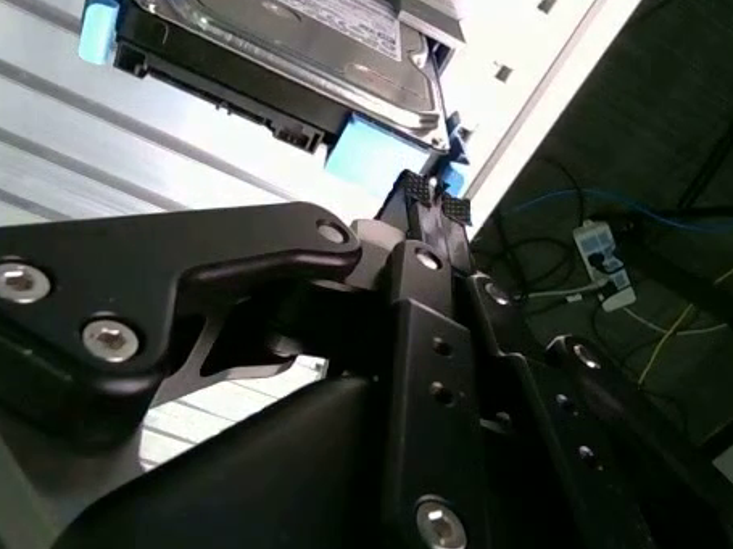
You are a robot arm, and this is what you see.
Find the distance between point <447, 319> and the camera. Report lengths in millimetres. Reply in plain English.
Point <447, 319> appears at a camera distance of 102 mm.

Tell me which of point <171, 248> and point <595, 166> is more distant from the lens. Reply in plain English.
Comparing point <171, 248> with point <595, 166>, the object at greater depth is point <595, 166>.

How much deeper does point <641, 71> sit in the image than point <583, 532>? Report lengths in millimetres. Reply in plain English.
Measured from the camera, point <641, 71> sits behind point <583, 532> by 1064 mm.

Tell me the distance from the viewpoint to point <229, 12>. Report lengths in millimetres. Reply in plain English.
Measured from the camera, point <229, 12> is 187 mm away.

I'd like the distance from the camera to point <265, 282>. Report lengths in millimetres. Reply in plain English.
Point <265, 282> is at a depth of 102 mm.

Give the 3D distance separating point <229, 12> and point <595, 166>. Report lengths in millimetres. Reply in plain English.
The 3D distance between point <229, 12> and point <595, 166> comes to 1183 mm.

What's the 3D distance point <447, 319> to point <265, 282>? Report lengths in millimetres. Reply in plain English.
The straight-line distance between point <447, 319> and point <265, 282> is 30 mm.

